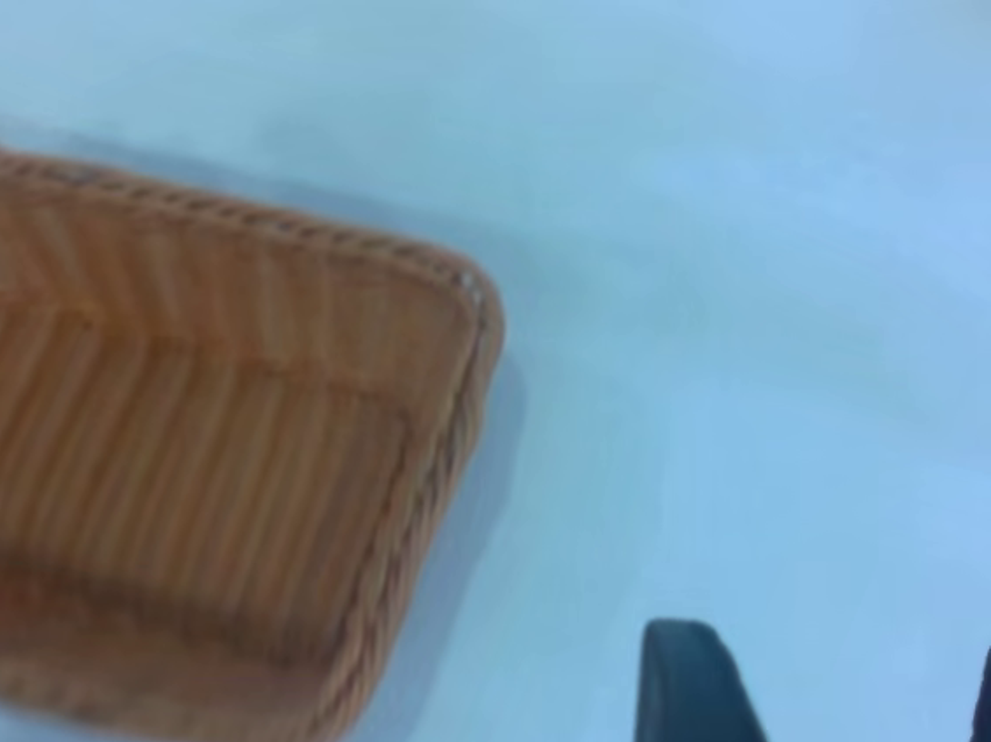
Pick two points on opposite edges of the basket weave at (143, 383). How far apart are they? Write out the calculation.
Actual size ~ 20.2 cm
Edges: (50, 712), (198, 192)
Size in the image = sqrt((198 - 50)**2 + (712 - 192)**2) = 541 px
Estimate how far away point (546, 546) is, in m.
0.45
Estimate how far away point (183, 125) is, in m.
0.54
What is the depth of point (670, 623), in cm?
42.9
